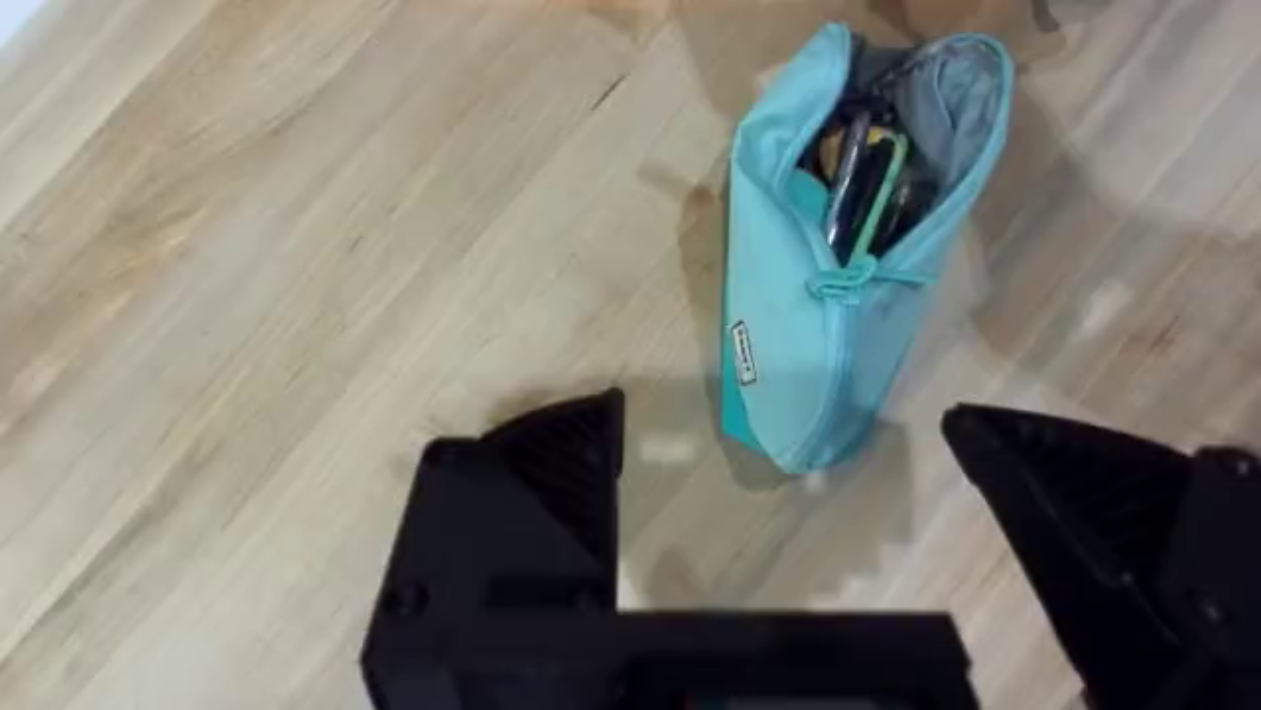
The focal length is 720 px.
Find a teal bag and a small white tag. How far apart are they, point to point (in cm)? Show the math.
Teal bag: at (820, 314), depth ≈ 32.7 cm
Small white tag: at (745, 371), depth ≈ 36.9 cm
Difference in the image plane ≈ 3.8 cm
Depth difference = 36.9 − 32.7 = 4.2 cm
Distance = √(difference in the image plane² + depth difference²) = √(3.8² + 4.2²) = 5.7 cm
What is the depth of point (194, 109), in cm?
44.4
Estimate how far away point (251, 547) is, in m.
0.41
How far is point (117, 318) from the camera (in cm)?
42.9
